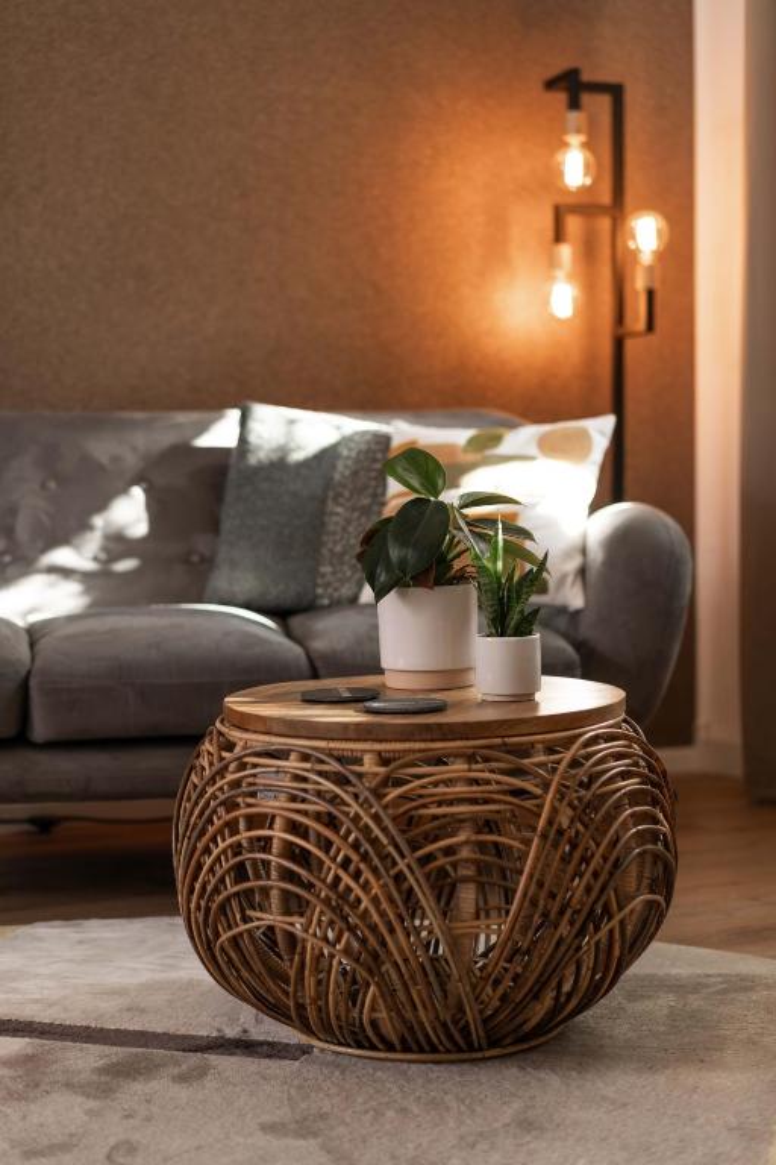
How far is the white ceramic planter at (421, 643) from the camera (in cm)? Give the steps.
Edges: (426, 587), (426, 690)
True size ≈ 14.1 cm
Size in the image = 690 − 587 = 103 px
Focal length ≈ 1550 px
Distance from the camera = focal length × true size ÷ size in the image = 1550 × 14.1 ÷ 103 = 212.2 cm
